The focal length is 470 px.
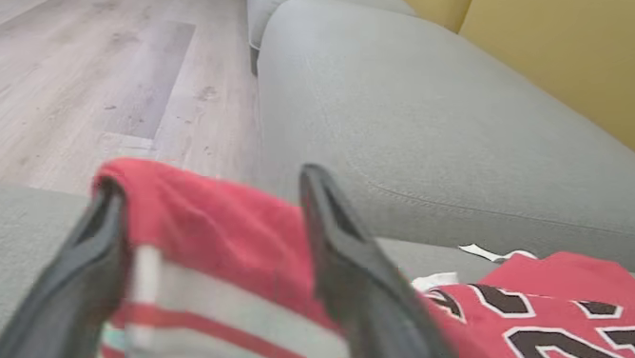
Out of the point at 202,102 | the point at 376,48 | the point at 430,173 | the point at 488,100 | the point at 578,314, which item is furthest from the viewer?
the point at 202,102

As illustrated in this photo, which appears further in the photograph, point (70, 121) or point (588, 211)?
point (70, 121)

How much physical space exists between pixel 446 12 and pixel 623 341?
1.54m

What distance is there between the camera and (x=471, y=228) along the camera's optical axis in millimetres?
616

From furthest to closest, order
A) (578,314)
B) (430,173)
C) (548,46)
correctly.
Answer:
(548,46) > (430,173) > (578,314)

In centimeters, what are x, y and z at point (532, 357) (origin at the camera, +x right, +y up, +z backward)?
(9.9, -8.3, -24.7)

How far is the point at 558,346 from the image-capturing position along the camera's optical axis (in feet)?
0.84

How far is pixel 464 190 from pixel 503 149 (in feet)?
0.39

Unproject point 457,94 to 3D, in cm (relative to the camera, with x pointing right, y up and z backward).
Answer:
(22.7, 14.1, -82.6)

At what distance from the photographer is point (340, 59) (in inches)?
35.19

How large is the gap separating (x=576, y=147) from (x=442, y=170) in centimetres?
27.7

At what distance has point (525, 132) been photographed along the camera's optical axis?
2.423ft

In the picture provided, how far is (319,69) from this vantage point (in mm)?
856

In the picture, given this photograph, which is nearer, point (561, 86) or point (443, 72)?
point (443, 72)

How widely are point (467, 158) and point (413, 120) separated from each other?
0.09 meters

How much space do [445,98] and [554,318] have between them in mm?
559

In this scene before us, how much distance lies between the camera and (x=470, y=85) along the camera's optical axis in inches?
35.15

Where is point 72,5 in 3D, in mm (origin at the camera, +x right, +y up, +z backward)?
(-1125, 809, -1942)

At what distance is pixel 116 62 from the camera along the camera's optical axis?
4.938 feet

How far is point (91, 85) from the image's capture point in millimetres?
1302

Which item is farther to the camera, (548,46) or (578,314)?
(548,46)

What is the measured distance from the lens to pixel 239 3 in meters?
2.76

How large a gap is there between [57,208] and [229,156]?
861mm
